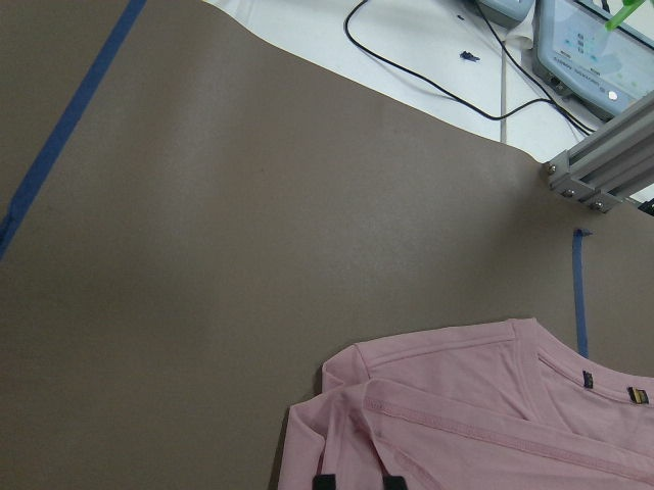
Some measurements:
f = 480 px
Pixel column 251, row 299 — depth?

about 288 mm

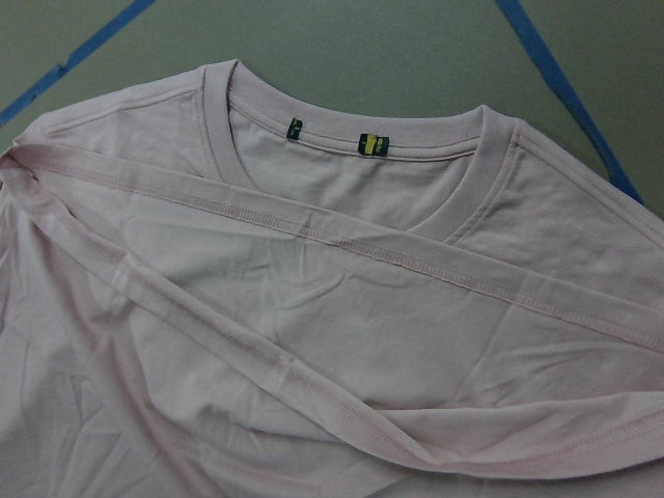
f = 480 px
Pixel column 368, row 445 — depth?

about 289 mm

